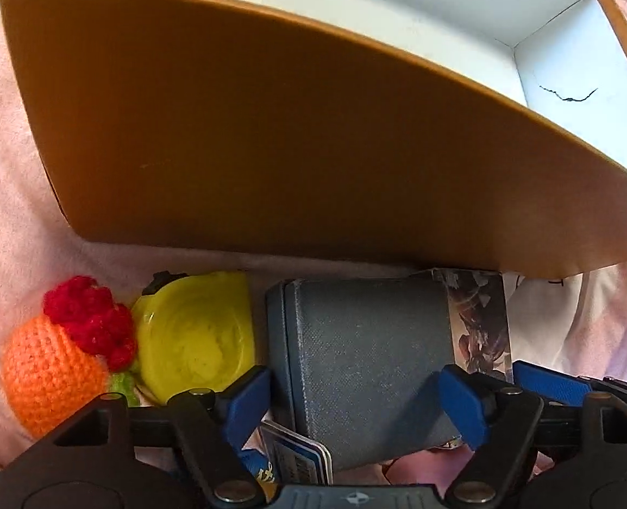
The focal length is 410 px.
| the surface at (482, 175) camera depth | 9.7 cm |
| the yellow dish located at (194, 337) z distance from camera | 13.1 cm |
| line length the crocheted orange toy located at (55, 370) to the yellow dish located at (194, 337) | 5.1 cm |
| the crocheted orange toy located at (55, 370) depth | 8.8 cm |
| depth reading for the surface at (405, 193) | 10.9 cm |
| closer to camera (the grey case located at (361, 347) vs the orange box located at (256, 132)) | the orange box |
